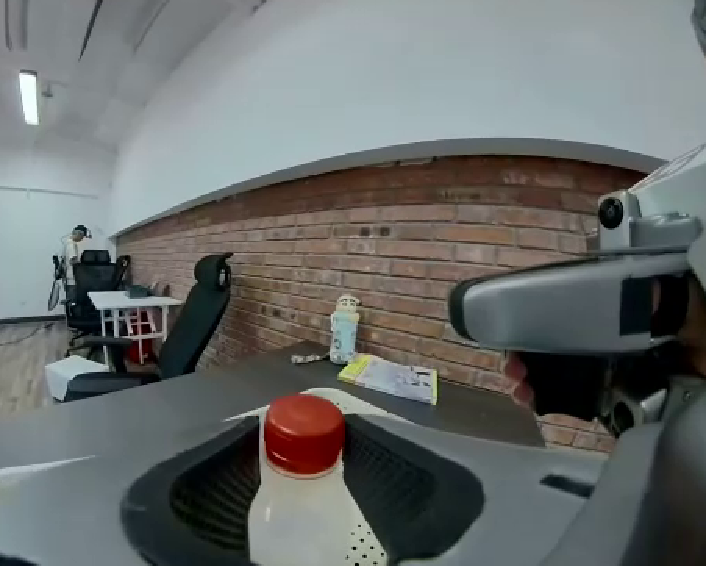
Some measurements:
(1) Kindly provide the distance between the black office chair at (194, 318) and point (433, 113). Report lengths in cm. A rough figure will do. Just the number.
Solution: 116
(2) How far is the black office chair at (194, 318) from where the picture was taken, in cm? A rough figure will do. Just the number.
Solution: 88
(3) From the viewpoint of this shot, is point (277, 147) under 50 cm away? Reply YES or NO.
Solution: NO
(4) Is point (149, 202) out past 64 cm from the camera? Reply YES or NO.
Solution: YES
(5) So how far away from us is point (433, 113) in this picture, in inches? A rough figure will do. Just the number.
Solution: 24
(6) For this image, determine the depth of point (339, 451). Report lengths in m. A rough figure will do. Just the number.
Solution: 0.09
